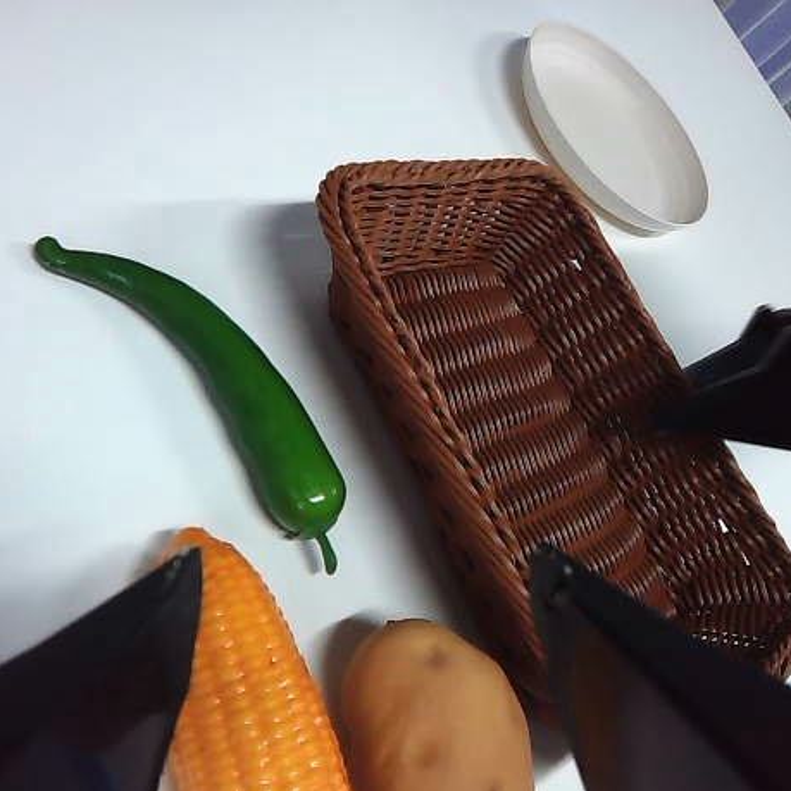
<question>Find the gripper displacement, left-right and up-down in the camera view, that aligns it with the potato. Use a full sentence.</question>
<answer>For the TCP to aim directly at the potato, the required in-plane correction is 21 millimetres right and 114 millimetres down.</answer>
<question>Find the gripper displacement, left-right and up-down in the camera view, that aligns it with the corn. Use a full sentence.</question>
<answer>For the TCP to aim directly at the corn, the required in-plane correction is 33 millimetres left and 106 millimetres down.</answer>
<question>hand lined up w/ the basket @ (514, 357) to within 43 millimetres?</question>
<answer>No.</answer>
<question>distance camera the potato
Use a full sentence.</question>
<answer>The photo places the potato at a depth of 265 millimetres.</answer>
<question>In the approach direction, what's the distance between the fingertips and the basket? Use a full sentence.</question>
<answer>In the pointing direction, the distance still to close between the jaws and the basket is 309 millimetres.</answer>
<question>The corn — how far ahead of the fingertips along the approach axis? Use a full sentence.</question>
<answer>The axial distance from the jaws to the corn is 66 millimetres.</answer>
